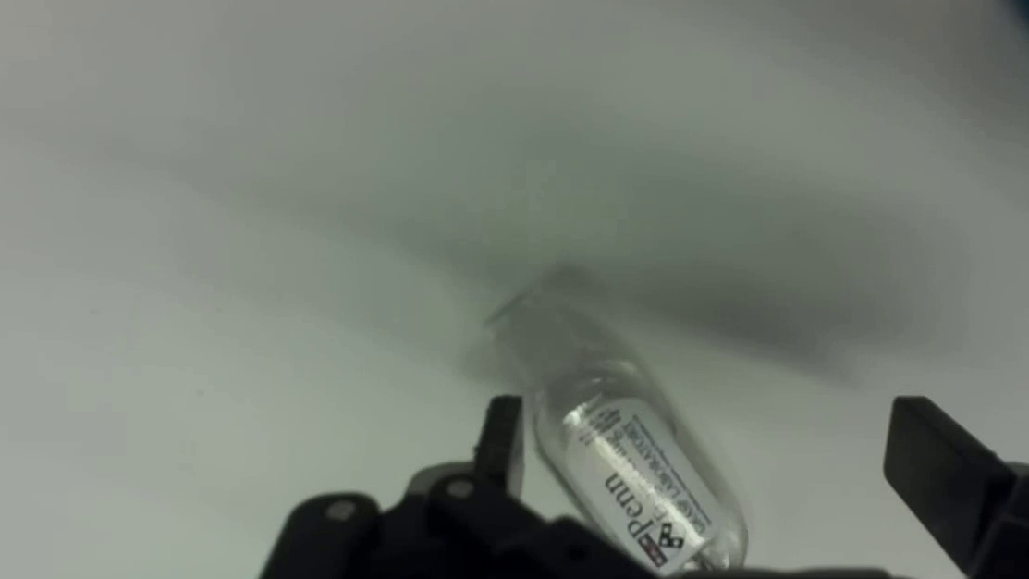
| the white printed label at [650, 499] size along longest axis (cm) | 4.4 |
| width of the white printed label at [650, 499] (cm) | 2.8 |
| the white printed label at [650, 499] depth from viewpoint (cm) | 17.2 |
